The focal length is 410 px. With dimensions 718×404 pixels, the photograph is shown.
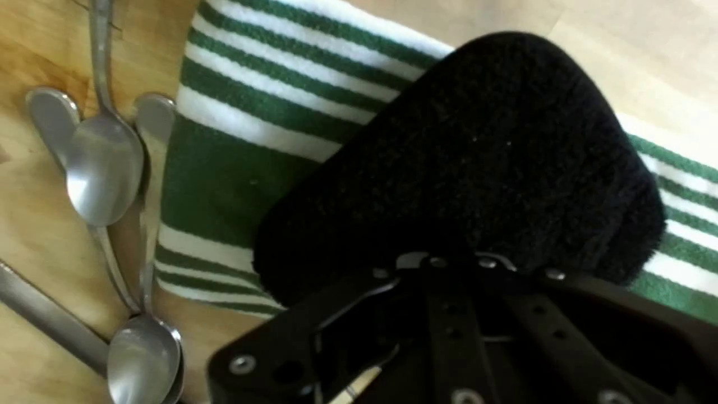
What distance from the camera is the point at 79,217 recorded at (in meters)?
0.219

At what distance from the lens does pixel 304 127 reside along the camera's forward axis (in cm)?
18.3

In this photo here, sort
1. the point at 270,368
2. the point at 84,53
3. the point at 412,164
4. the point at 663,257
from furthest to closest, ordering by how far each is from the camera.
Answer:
the point at 663,257
the point at 84,53
the point at 412,164
the point at 270,368

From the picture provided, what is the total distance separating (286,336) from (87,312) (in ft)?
0.701

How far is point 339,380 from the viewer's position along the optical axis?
0.108 metres

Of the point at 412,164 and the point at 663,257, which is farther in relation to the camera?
the point at 663,257

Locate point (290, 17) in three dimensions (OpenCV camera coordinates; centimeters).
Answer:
(-2.8, -7.5, 16.5)

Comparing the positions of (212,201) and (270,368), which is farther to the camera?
(212,201)

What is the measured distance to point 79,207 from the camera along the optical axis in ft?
0.654

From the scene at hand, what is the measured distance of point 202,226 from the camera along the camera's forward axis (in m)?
0.203

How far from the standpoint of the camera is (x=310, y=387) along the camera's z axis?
0.287ft

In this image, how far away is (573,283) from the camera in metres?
0.115

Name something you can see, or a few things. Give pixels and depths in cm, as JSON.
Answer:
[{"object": "striped towel", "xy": [224, 185], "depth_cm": 19.6}]

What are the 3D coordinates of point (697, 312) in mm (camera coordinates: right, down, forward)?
(181, 58, 221)

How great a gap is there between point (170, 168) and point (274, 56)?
0.074 metres

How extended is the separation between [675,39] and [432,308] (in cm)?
17.1

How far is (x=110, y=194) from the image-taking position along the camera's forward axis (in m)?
0.199

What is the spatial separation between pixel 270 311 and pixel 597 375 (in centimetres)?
18.3
